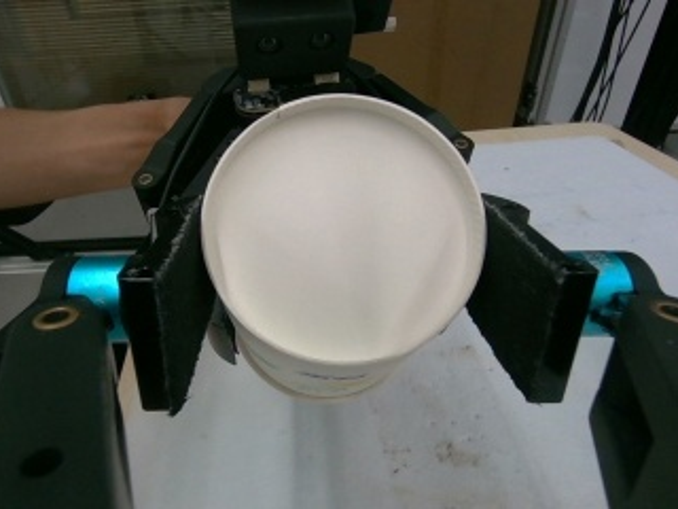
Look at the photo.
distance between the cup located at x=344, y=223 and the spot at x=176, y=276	3.3 cm
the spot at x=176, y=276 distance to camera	7.6 cm
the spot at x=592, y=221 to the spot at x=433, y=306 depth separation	34.1 cm
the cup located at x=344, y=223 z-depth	8.9 cm
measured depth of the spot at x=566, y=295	7.4 cm
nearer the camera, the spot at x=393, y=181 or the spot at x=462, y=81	the spot at x=393, y=181
